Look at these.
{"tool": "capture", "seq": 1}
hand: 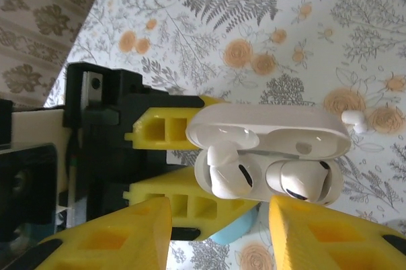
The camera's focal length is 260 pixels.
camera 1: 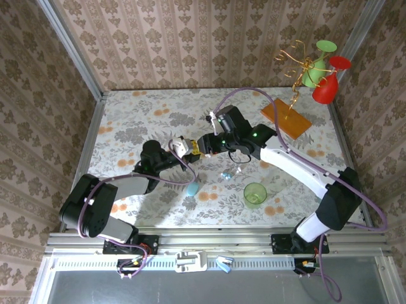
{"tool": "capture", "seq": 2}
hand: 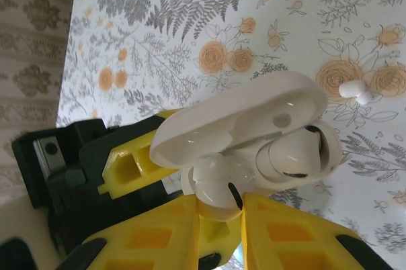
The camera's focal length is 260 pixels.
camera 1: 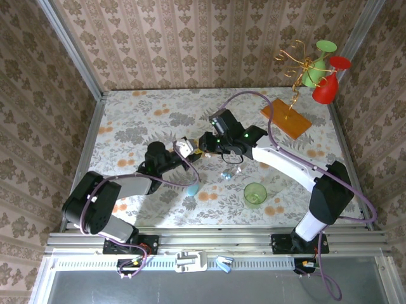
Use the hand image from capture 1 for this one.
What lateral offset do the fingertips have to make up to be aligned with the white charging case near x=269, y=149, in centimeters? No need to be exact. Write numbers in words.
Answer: right: two centimetres
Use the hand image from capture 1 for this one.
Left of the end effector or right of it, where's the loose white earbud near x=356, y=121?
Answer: right
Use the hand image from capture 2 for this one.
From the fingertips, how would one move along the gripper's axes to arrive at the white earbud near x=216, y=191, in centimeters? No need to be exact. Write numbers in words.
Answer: left: zero centimetres / up: one centimetre / back: zero centimetres
